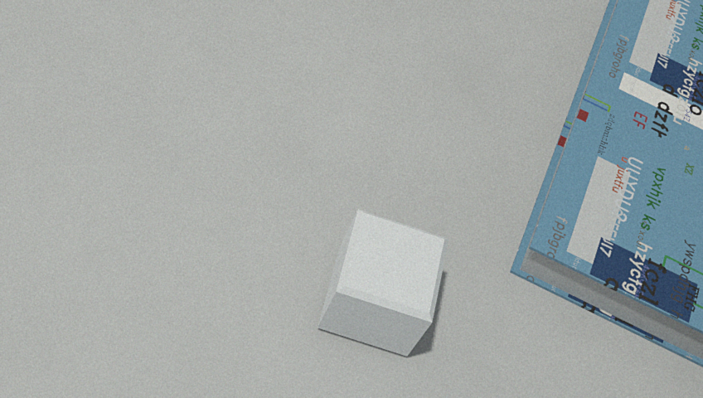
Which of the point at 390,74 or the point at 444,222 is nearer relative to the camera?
the point at 444,222

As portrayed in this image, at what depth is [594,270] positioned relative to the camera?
0.246 m

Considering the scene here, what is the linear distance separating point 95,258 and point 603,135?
0.136m

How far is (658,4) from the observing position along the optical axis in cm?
30.2

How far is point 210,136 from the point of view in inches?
10.09

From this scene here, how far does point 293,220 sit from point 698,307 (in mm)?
102

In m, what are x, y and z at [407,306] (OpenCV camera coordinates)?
(0.012, 0.023, 0.219)

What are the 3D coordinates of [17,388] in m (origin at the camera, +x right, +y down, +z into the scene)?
(-0.071, 0.040, 0.212)

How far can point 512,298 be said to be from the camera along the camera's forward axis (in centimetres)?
25.3

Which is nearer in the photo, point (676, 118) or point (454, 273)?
point (454, 273)

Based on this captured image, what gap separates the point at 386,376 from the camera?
9.20 inches

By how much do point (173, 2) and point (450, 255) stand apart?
0.103 m

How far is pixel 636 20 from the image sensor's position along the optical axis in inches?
11.65

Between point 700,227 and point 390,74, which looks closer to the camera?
point 700,227

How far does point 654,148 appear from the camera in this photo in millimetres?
271

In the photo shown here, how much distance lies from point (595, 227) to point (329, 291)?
0.071m

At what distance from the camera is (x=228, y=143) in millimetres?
257

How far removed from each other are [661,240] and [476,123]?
6.0 cm

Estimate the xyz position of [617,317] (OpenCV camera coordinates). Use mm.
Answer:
(68, 30, 256)

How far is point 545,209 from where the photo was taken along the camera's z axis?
0.827ft

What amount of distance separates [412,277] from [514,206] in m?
0.056
